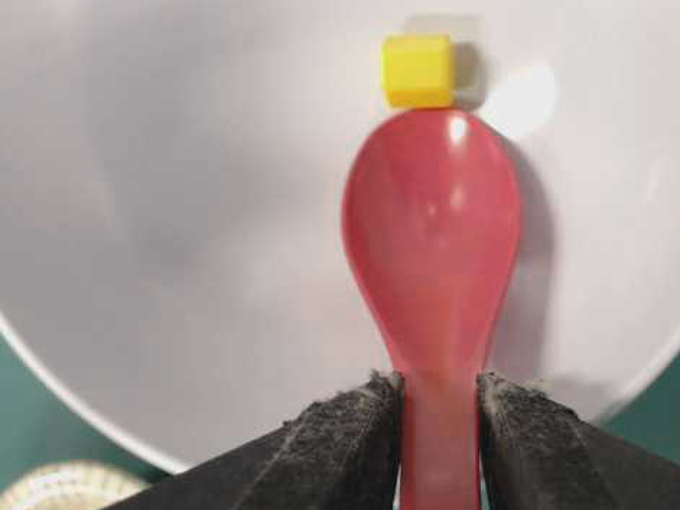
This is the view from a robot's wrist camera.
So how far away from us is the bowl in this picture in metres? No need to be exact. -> 0.20m.
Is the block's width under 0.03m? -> Yes.
